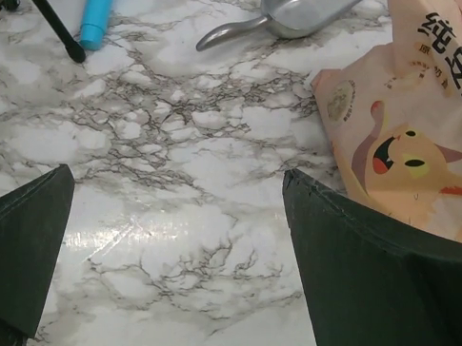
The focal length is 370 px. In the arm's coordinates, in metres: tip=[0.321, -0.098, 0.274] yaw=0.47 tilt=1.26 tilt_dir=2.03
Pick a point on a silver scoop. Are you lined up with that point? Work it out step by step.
Silver scoop: pixel (300, 2)
Going straight down, the gripper lands at: (180, 241)
Offset right in the image ~ 0.151 m
Offset up in the image ~ 0.288 m
Image right, in the arm's axes = (cos(yaw), sin(yaw)) = (cos(0.47), sin(0.47)) = (0.892, 0.453)
Image up, in the arm's axes = (-sin(yaw), cos(yaw)) = (-0.453, 0.892)
Move = offset right * image right + offset up * image up = 0.151 * (0.892, 0.453) + 0.288 * (-0.453, 0.892) = (0.004, 0.325) m
Goal = tip + move = (0.321, -0.098) + (0.004, 0.325) = (0.325, 0.227) m
Length of the move = sqrt(0.004**2 + 0.325**2) = 0.325 m
Lined up (within 0.02 m)? 0.325 >= 0.02, so no
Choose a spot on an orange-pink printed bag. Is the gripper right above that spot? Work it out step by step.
Orange-pink printed bag: pixel (400, 110)
Going straight down, the gripper lands at: (180, 241)
Offset right in the image ~ 0.183 m
Offset up in the image ~ 0.092 m
Image right, in the arm's axes = (cos(yaw), sin(yaw)) = (cos(0.47), sin(0.47)) = (0.892, 0.453)
Image up, in the arm's axes = (-sin(yaw), cos(yaw)) = (-0.453, 0.892)
Move = offset right * image right + offset up * image up = 0.183 * (0.892, 0.453) + 0.092 * (-0.453, 0.892) = (0.122, 0.165) m
Goal = tip + move = (0.321, -0.098) + (0.122, 0.165) = (0.443, 0.067) m
Length of the move = sqrt(0.122**2 + 0.165**2) = 0.205 m
Lined up (within 0.02 m)? 0.205 >= 0.02, so no
